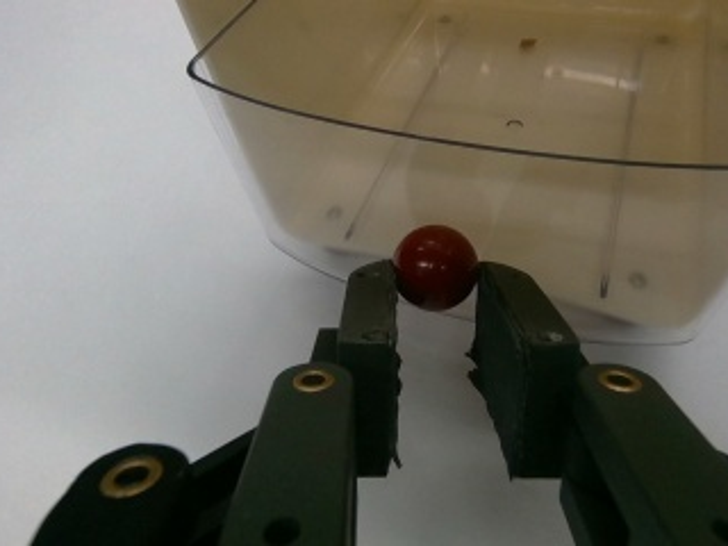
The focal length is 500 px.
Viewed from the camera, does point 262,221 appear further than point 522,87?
No

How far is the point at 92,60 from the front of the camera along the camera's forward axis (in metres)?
0.295

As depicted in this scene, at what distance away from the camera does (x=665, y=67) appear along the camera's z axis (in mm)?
211

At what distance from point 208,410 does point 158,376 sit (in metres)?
0.023

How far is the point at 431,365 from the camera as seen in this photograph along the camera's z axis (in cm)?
15.0

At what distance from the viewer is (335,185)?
0.165 m

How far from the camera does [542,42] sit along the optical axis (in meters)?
0.235

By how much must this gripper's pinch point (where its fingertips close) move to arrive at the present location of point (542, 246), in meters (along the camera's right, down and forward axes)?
(0.037, -0.014, 0.033)

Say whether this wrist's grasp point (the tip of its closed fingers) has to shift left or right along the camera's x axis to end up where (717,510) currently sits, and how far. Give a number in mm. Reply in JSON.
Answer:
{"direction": "right", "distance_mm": 17}

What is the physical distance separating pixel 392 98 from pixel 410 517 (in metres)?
0.177

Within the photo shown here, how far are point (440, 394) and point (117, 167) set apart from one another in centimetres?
18.2

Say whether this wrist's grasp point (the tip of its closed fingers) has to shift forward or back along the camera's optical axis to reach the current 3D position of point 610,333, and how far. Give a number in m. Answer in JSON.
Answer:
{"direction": "forward", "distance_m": 0.033}

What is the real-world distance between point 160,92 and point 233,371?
0.572 feet

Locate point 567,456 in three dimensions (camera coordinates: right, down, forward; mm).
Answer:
(30, 27, 72)

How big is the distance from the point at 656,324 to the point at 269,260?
13.1cm

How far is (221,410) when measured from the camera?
15.3 cm

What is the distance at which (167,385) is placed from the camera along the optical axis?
0.162 metres

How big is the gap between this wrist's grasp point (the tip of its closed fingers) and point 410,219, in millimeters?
51

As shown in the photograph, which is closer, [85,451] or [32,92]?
[85,451]

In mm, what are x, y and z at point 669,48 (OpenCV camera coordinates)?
(142, -104, 218)

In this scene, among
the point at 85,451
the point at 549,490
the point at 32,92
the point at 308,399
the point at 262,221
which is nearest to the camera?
the point at 308,399

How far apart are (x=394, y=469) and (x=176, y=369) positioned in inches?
3.09

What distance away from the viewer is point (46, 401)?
0.166 meters

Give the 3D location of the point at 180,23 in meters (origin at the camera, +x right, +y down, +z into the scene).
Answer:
(-0.110, -0.150, 0.305)

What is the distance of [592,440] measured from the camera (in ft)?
0.200

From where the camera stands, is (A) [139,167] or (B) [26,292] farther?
(A) [139,167]

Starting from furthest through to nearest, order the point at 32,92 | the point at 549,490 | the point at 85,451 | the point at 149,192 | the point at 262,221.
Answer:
1. the point at 32,92
2. the point at 149,192
3. the point at 262,221
4. the point at 85,451
5. the point at 549,490
